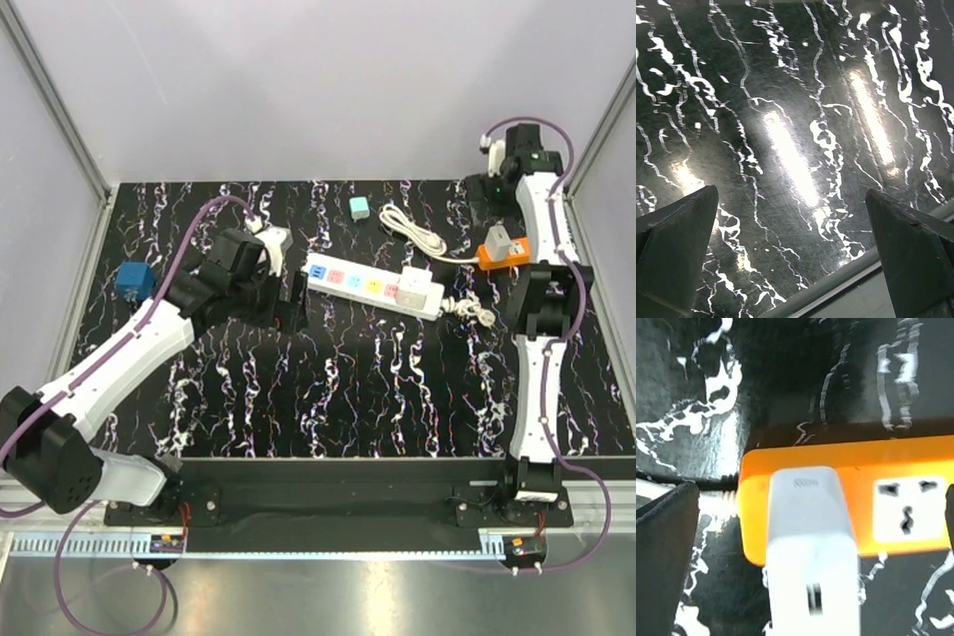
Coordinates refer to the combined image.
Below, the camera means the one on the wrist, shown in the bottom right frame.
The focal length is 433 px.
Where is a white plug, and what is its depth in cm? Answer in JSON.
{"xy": [812, 569], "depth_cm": 14.7}
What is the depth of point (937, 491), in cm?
20.8
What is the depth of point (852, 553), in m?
0.147
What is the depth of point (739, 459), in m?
0.223
